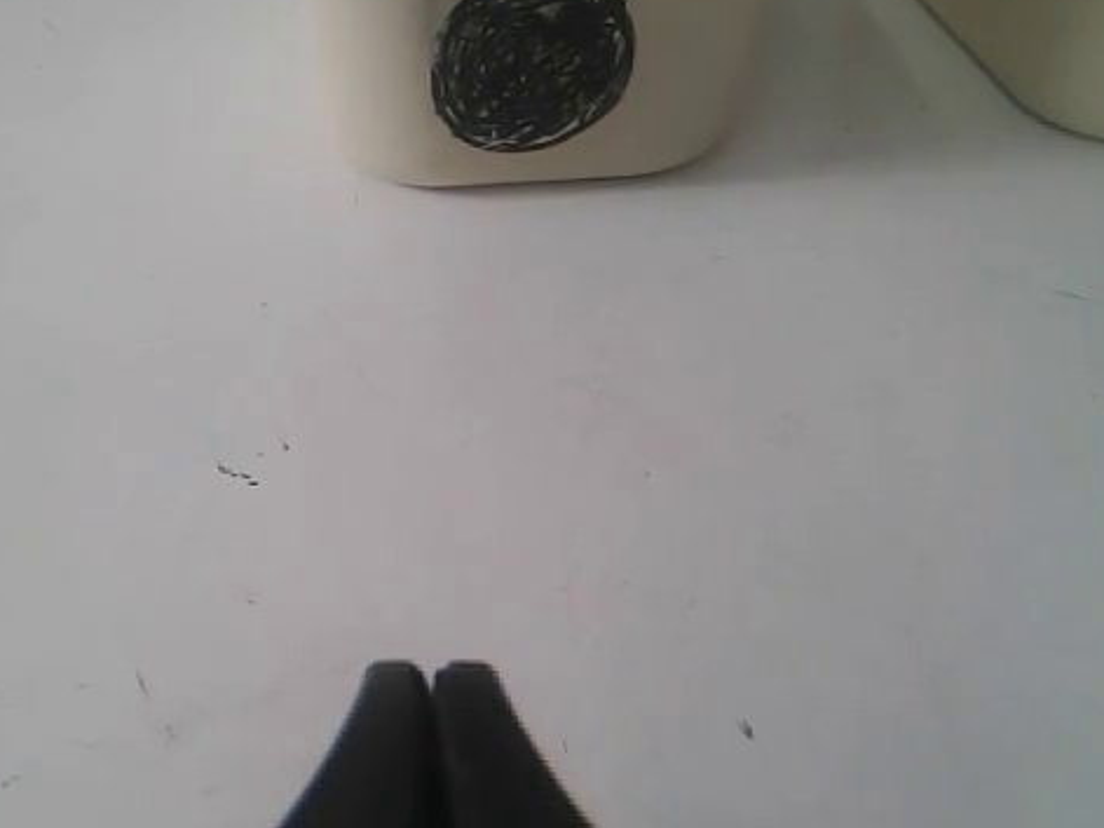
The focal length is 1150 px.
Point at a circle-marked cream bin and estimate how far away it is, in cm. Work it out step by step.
Location: (540, 55)
Endpoints: (322, 56), (746, 56)
Span in the image = 746 - 322 = 424 px
Real span ≈ 14.8 cm
Distance from the camera = focal length * real span / span in the image = 1150 * 14.8 / 424 = 40.1 cm
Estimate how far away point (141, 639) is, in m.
0.28
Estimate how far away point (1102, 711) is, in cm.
25.8
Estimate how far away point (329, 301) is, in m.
0.38
